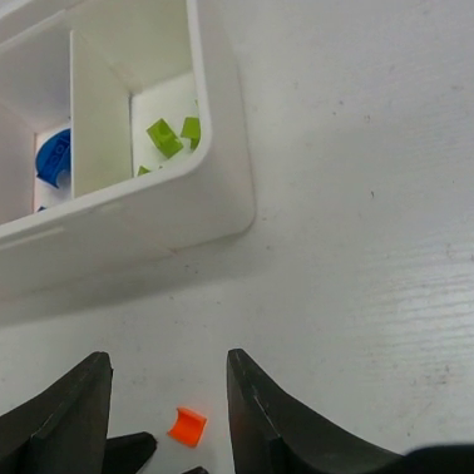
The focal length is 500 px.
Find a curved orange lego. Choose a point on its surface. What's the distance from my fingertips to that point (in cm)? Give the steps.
Where the fingertips would meet: pixel (168, 361), depth: about 14.9 cm
Curved orange lego: pixel (189, 425), depth: about 26.9 cm
Ahead = object depth - fingertip depth = 26.9 - 14.9 = 12.0 cm
Right of the fingertips: about 0.8 cm
Down from the fingertips: about 5.1 cm
Distance = sqrt(ahead^2 + right^2 + down^2) = sqrt(12.0^2 + 0.8^2 + 5.1^2) = 13.1 cm
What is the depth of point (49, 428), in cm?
8.7
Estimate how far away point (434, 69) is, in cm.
25.4
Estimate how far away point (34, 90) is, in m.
0.335
